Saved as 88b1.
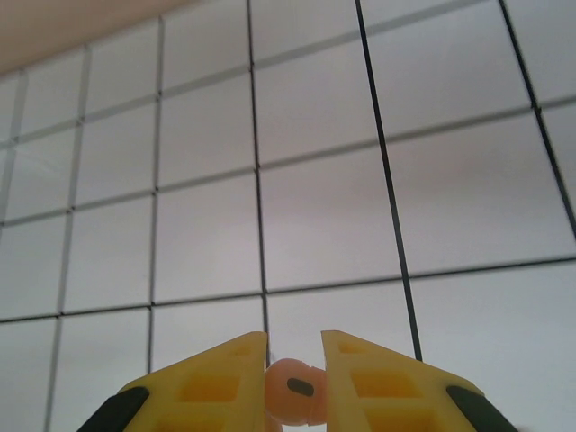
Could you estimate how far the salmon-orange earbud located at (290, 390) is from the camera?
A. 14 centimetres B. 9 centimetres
B
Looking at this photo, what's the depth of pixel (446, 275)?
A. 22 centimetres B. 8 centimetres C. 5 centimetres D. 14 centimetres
A
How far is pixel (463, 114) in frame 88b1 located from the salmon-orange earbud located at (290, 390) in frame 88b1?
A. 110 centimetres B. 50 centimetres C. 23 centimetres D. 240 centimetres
C
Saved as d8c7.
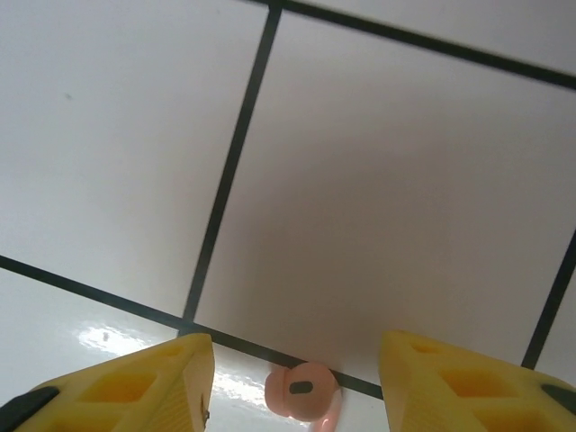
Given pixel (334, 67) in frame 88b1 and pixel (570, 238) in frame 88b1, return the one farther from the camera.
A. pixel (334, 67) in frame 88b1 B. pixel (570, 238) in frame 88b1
A
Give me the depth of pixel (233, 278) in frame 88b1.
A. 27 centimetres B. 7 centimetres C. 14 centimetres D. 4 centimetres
A
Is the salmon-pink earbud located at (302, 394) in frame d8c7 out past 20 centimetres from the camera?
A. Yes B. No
B
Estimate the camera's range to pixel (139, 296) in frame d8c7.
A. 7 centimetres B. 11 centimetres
B
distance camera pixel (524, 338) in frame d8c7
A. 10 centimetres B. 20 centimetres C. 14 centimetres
A
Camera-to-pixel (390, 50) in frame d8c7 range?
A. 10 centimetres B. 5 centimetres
A
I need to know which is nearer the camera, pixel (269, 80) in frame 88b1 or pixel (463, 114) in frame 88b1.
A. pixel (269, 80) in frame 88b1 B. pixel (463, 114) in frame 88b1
B
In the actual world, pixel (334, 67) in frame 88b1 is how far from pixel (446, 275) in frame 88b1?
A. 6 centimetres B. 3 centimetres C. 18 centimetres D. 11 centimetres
C
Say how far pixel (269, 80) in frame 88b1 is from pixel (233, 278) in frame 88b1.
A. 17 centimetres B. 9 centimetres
A
